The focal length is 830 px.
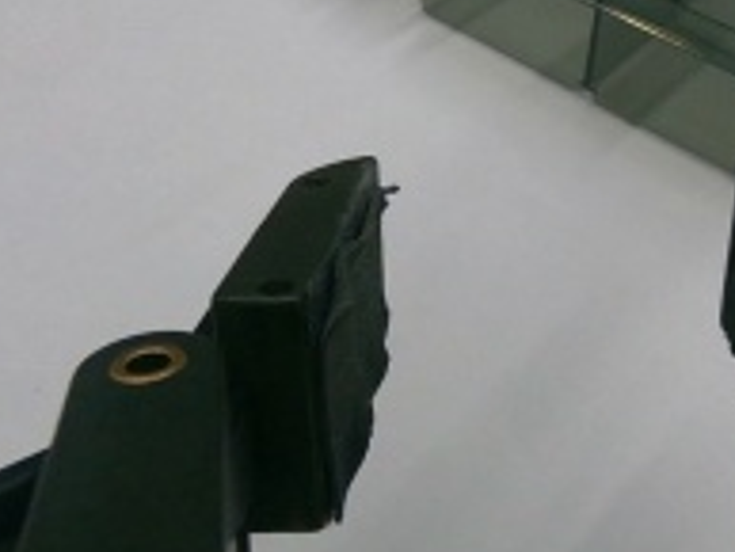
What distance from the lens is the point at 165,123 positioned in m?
0.230

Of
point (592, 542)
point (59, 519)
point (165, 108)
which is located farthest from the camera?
point (165, 108)

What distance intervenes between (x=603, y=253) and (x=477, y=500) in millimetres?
69

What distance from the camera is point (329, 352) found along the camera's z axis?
81 millimetres

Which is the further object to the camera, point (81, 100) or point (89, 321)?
point (81, 100)

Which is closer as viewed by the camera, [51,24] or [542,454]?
[542,454]

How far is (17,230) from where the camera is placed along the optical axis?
8.24 inches

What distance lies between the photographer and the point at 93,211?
0.694ft

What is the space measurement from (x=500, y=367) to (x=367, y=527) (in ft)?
0.143

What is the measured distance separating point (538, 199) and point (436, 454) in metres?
0.074

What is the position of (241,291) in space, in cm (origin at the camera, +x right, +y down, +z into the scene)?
(-1.1, 0.1, 7.9)

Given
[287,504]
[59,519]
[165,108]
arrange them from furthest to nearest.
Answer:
[165,108]
[287,504]
[59,519]

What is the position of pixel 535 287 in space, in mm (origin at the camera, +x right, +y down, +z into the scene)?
(39, 3, 187)

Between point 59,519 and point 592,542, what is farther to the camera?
point 592,542

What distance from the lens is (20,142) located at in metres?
0.228

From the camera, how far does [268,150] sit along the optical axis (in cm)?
22.1

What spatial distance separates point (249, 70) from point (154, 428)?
0.187 metres

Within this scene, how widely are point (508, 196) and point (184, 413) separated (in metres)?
0.146

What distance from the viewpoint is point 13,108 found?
237 millimetres

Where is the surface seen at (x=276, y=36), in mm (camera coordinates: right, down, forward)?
(-26, -72, 252)

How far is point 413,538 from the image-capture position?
0.154 metres

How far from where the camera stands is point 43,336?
18.9 centimetres

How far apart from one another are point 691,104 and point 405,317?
9.1 cm
